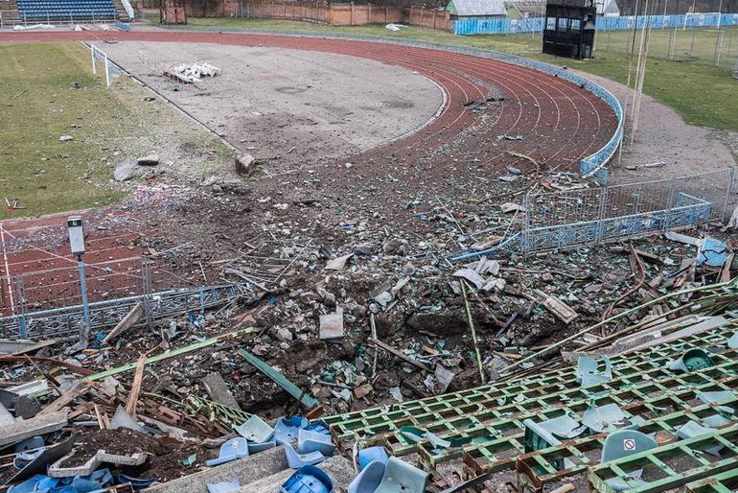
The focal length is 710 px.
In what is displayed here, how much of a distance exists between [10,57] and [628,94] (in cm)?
3444

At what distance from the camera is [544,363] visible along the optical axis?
1157 centimetres

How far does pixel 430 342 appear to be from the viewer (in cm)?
1269

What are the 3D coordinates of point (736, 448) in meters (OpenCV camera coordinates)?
(3.29, 1.81, 6.52)

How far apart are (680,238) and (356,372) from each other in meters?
8.60

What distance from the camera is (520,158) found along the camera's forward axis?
75.9ft

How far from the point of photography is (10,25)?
54.9 metres

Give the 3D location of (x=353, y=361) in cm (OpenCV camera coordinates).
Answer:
(-28, 195, 1212)

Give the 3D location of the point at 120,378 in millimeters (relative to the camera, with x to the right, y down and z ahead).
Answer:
(-3964, 2096, 11218)

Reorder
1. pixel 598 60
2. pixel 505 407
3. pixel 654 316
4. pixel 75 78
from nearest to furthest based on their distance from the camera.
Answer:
pixel 505 407 → pixel 654 316 → pixel 75 78 → pixel 598 60

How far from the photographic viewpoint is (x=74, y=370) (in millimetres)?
11462

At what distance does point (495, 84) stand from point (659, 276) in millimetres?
23181

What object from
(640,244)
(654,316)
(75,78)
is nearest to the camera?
(654,316)

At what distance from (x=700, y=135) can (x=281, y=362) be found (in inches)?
811

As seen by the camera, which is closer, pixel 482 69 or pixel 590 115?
pixel 590 115

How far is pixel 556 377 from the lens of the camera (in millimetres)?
10322

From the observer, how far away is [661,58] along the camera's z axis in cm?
4524

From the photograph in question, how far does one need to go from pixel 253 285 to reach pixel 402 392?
162 inches

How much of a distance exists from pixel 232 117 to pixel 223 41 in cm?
2453

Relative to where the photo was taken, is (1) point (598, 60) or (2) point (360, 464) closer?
(2) point (360, 464)

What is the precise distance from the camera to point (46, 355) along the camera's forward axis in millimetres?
12037

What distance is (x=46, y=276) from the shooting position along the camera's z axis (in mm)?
15309

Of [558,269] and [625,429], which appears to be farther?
[558,269]
